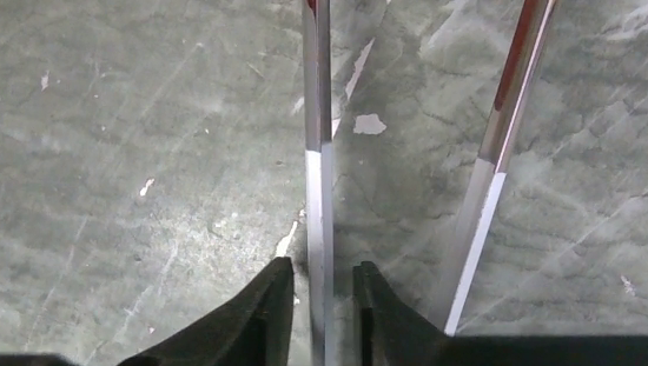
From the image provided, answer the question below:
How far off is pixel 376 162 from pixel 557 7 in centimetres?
6.3

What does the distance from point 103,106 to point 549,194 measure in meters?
0.138

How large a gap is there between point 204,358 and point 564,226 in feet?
0.354

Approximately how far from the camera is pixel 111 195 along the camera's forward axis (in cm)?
17.0

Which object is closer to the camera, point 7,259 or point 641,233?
point 641,233

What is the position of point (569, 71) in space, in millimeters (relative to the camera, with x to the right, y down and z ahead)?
(65, -30, 134)

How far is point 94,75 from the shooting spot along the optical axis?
0.164 meters

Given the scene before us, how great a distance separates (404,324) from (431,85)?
0.245 feet

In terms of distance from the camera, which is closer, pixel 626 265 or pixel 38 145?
pixel 626 265

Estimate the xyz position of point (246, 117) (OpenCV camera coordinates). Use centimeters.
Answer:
(-2.3, -1.9, 15.5)

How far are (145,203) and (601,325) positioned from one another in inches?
5.68

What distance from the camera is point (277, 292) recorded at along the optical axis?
127mm

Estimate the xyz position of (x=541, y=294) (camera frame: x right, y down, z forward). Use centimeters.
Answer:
(6.3, 3.3, 14.4)

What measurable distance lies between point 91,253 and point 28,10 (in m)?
0.080

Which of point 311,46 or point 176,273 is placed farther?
point 176,273

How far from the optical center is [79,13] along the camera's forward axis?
162 mm

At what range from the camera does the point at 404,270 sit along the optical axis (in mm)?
152

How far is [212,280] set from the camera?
166mm

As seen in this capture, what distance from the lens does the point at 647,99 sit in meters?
0.131

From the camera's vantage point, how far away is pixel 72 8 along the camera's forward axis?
16.2 cm

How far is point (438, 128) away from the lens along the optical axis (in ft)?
0.471
